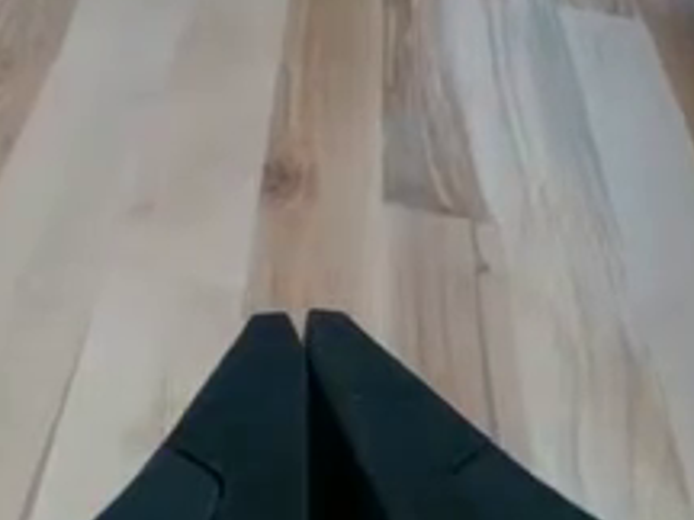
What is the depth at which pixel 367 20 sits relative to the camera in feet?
1.599

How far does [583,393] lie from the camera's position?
34.3 centimetres

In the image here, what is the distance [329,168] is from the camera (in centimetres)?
39.7

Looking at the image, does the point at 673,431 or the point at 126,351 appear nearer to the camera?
the point at 126,351

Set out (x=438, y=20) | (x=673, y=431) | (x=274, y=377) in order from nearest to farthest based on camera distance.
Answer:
(x=274, y=377)
(x=673, y=431)
(x=438, y=20)

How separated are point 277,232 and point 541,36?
0.699 ft

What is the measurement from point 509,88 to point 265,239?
16.4 cm

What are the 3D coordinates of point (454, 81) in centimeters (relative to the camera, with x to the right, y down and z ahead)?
(4.5, -7.8, 46.3)

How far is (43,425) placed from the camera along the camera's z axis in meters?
0.282

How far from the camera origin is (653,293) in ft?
1.274

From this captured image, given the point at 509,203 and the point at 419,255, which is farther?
the point at 509,203

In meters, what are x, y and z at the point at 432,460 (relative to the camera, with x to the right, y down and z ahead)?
(0.005, 0.014, 0.075)

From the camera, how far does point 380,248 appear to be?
1.214ft

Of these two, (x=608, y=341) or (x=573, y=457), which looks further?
(x=608, y=341)

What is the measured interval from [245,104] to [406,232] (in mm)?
87

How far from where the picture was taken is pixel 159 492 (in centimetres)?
6.7

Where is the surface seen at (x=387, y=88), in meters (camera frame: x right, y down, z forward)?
(0.016, -0.073, 0.449)

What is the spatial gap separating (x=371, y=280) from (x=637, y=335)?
9.1 centimetres

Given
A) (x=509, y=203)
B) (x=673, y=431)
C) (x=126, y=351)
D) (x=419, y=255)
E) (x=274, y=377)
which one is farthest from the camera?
(x=509, y=203)

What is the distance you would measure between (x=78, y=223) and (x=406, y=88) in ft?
0.560

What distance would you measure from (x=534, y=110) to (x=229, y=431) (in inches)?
15.86

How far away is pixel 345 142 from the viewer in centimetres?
41.2

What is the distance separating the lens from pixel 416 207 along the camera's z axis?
39.3cm
